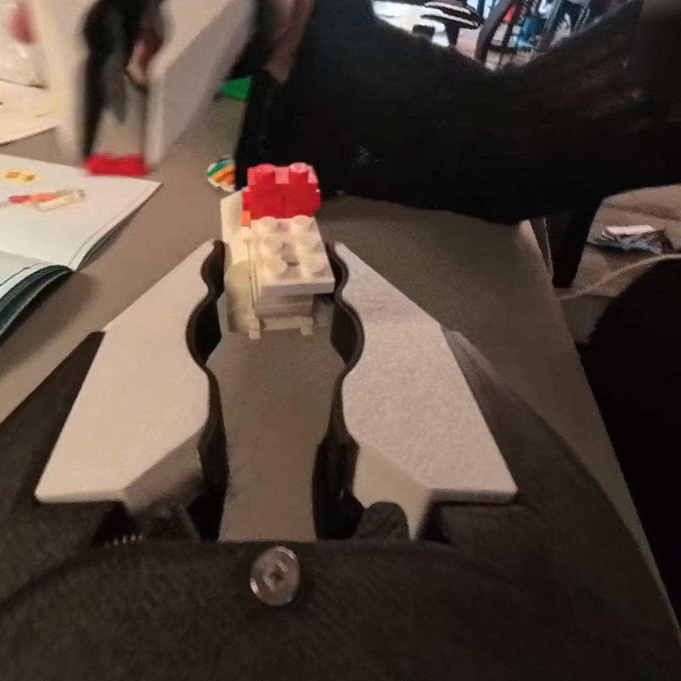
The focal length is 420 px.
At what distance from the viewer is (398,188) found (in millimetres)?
315

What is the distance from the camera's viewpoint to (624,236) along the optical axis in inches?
80.58

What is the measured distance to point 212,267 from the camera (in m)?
0.113

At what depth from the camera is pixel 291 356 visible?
0.225 meters

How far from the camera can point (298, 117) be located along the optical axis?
0.833 feet

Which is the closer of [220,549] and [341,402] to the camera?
[220,549]

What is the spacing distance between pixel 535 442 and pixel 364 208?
282mm

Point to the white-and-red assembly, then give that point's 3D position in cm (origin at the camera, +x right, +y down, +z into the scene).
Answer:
[281,248], at (-1.4, -2.1, 8.9)

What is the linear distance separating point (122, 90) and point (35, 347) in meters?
0.139

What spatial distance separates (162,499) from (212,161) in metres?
0.362

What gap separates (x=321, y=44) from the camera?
220 millimetres

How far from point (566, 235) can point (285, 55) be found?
0.749 meters

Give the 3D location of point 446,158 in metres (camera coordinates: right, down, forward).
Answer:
(0.071, -0.128, 0.291)

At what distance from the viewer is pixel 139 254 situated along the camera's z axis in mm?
257

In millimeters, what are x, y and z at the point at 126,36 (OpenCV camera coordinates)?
(-80, -113, 134)

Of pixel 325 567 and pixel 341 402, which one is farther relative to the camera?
pixel 341 402

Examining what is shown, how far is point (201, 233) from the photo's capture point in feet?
0.932
